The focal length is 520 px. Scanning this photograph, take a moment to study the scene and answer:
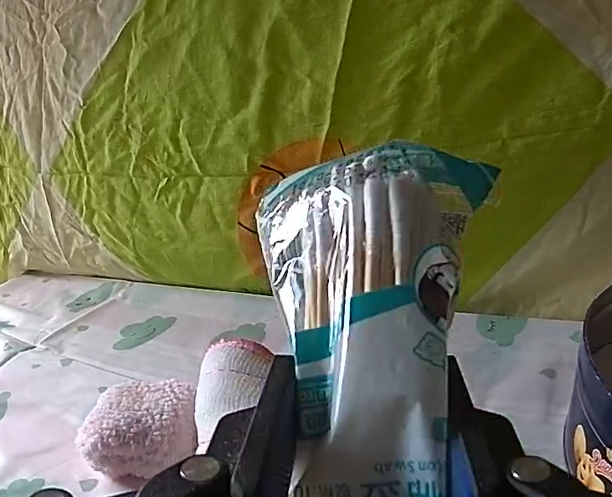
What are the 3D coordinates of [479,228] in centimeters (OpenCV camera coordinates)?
(13.0, -1.5, 37.0)

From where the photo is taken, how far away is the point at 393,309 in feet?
0.342

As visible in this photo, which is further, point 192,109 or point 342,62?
point 192,109

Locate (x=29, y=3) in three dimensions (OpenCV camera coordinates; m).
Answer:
(-0.297, -0.251, 0.439)

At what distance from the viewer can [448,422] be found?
3.70 inches

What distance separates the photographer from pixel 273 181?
0.407 m

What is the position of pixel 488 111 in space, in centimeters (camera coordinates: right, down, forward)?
(12.3, -9.3, 32.5)

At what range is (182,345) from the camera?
0.416 meters

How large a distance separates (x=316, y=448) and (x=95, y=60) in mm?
438

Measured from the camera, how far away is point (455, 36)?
1.019 feet

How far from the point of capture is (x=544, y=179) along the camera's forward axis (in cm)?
33.6

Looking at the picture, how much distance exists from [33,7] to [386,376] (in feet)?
1.740

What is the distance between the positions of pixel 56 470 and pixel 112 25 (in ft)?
1.184

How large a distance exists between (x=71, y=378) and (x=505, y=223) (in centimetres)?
35.6

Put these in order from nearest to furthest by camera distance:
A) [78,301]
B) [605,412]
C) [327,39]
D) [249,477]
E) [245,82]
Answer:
[249,477] < [605,412] < [327,39] < [245,82] < [78,301]

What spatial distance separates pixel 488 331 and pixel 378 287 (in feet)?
0.993

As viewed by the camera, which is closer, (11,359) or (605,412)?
(605,412)

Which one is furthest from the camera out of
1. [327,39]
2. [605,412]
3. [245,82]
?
[245,82]

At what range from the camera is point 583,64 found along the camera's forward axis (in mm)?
289

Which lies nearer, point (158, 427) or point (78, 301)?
point (158, 427)

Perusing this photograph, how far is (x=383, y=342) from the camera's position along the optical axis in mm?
102

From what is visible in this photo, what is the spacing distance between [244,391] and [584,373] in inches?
6.66

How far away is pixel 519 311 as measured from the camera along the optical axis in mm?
395
